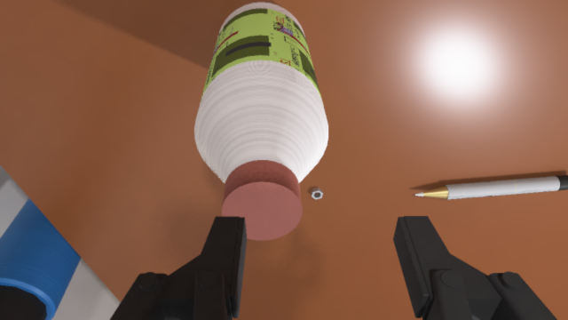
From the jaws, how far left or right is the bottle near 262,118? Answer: 2.1 cm to the left, approximately.
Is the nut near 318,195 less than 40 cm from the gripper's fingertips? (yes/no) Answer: Yes
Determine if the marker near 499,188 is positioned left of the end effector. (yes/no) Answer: No
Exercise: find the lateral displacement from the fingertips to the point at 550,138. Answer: It's 22.0 cm to the right.
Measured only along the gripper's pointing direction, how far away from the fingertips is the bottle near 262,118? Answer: 5.3 cm along the approach axis.
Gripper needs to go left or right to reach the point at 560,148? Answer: Right, that's it.
